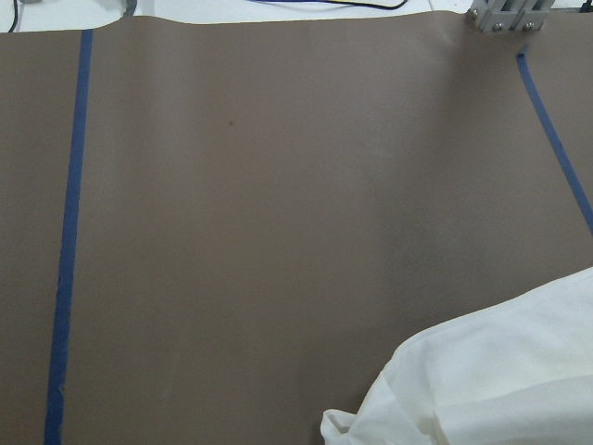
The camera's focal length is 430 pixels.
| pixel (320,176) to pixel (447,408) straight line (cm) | 19 |
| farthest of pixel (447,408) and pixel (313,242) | pixel (313,242) |
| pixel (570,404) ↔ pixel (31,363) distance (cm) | 34 |
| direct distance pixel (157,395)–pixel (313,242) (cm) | 14 |
